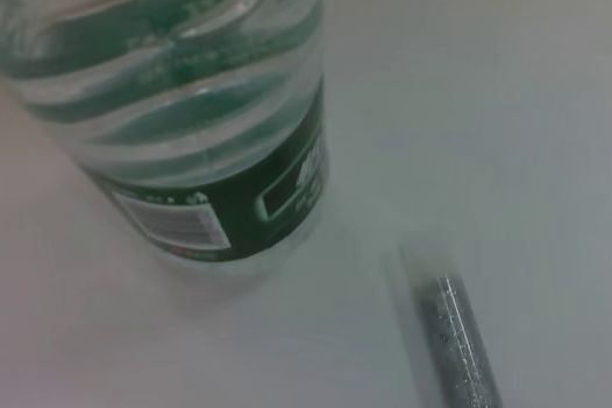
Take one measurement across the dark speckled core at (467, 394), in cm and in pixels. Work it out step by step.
Real span ≈ 1.5 cm
Opposite edges: (446, 402), (494, 386)
Span in the image = sqrt((494 - 446)^2 + (402 - 386)^2) = 51 px
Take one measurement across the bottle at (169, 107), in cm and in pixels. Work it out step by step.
Real span ≈ 5.9 cm
Opposite edges: (26, 107), (321, 107)
Span in the image = 321 - 26 = 295 px
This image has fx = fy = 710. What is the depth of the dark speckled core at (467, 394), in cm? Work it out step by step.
Depth = focal length * real span / span in the image = 710 * 1.5 / 51 = 20.9 cm
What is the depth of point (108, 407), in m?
0.20
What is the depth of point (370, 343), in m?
0.21
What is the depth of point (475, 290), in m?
0.21
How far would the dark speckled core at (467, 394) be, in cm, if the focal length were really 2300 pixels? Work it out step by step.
Depth = focal length * real span / span in the image = 2300 * 1.5 / 51 = 67.6 cm
